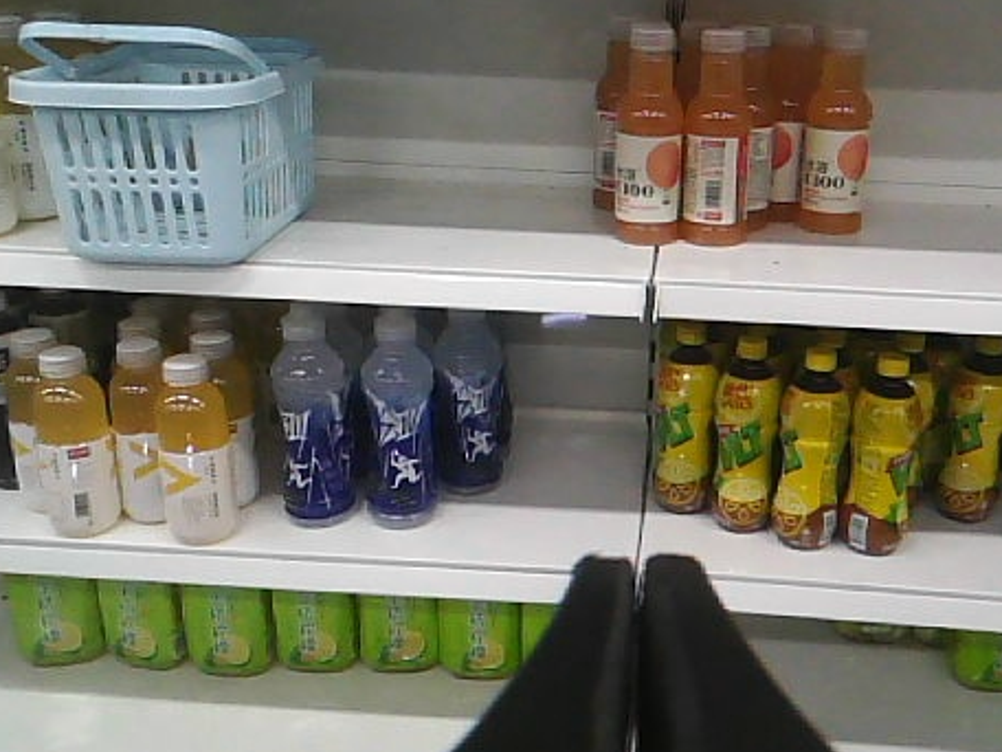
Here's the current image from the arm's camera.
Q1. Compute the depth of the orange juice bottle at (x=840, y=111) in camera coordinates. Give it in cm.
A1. 98.1

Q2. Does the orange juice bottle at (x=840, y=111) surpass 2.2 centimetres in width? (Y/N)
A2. Y

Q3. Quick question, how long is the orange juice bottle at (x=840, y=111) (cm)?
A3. 18.6

